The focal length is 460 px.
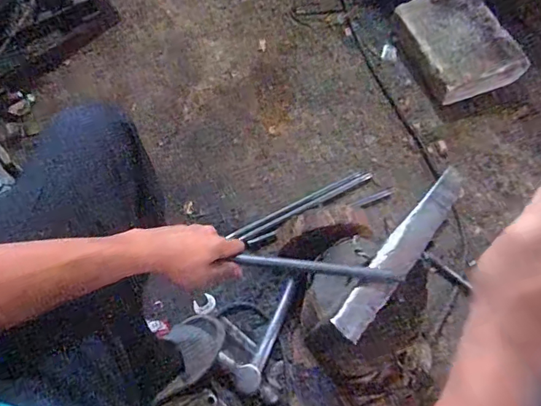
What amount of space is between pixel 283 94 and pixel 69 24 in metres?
0.629

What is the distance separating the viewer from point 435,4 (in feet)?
3.884

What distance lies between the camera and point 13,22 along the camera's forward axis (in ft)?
3.944

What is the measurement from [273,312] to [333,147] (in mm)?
416

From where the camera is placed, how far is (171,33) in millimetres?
1259

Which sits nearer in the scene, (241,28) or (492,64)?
(492,64)

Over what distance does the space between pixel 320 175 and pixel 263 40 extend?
433 millimetres

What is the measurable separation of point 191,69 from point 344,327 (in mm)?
858

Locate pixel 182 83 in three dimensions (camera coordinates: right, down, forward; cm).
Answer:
(-23.2, -31.3, 119.1)

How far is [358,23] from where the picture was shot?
1265 mm

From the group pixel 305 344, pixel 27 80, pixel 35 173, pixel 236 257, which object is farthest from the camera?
pixel 27 80

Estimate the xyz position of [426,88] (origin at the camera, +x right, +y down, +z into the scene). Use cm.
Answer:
(37.4, -27.7, 114.0)

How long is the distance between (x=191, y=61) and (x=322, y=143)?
16.59 inches

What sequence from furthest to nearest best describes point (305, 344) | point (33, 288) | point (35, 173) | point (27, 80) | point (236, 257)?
1. point (27, 80)
2. point (35, 173)
3. point (305, 344)
4. point (236, 257)
5. point (33, 288)

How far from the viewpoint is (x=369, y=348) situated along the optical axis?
2.960ft

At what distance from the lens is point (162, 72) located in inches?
47.53

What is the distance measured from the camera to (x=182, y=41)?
1248 millimetres

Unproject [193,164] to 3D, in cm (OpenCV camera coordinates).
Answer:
(-18.7, -9.3, 109.9)

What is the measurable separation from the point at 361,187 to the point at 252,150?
10.60 inches

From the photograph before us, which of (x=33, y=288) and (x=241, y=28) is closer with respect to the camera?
(x=33, y=288)

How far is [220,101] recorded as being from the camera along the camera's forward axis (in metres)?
1.181

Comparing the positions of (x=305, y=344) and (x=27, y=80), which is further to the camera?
(x=27, y=80)

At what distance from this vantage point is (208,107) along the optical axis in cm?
116.9
